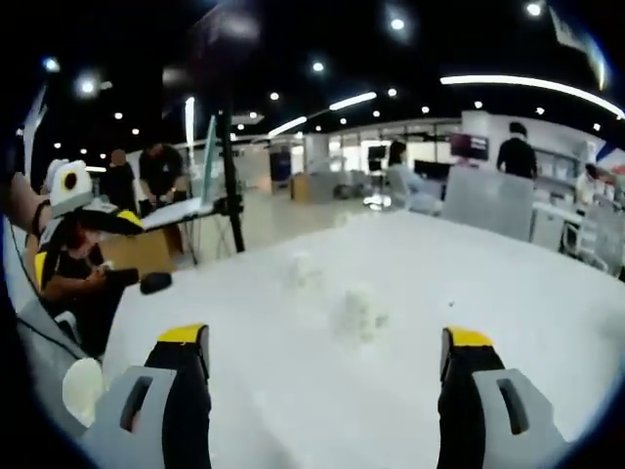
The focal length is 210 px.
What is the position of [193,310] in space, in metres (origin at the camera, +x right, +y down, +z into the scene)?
(-0.243, 0.135, 0.318)

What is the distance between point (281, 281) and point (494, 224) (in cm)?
86.9

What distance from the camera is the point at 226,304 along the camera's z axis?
342 mm

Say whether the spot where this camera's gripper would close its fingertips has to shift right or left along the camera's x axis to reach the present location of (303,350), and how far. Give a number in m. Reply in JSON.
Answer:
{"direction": "left", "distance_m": 0.038}

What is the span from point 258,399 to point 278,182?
17.372 ft

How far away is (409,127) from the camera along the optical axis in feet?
14.70

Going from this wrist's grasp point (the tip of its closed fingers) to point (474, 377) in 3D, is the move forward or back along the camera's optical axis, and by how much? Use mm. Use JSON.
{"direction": "back", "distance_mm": 81}

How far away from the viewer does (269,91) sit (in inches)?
130.59

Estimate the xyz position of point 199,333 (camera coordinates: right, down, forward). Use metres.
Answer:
(-0.067, 0.052, 0.089)

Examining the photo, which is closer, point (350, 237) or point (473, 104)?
point (350, 237)

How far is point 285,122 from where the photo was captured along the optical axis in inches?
183.30

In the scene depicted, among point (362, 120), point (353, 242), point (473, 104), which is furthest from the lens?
point (362, 120)

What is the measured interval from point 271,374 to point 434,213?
2.15 metres

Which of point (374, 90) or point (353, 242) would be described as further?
point (374, 90)

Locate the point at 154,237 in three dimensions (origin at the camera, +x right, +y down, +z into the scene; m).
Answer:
(-1.420, -0.003, 1.323)

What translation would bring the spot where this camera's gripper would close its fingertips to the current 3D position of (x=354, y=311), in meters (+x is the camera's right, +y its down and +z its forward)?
(0.025, 0.029, 0.100)

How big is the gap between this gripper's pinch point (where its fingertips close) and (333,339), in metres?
0.16

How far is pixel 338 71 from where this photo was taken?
2.74 m

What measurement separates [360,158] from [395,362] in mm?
5155

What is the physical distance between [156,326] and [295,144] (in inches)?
208.77

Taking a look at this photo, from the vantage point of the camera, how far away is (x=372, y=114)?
449.3 cm

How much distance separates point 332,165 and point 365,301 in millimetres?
4952

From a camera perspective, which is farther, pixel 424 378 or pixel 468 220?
pixel 468 220

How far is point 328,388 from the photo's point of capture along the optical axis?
0.619 feet

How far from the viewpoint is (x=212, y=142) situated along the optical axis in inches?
17.69

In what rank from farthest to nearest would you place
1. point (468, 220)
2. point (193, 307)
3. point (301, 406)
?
1. point (468, 220)
2. point (193, 307)
3. point (301, 406)

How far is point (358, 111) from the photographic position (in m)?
4.50
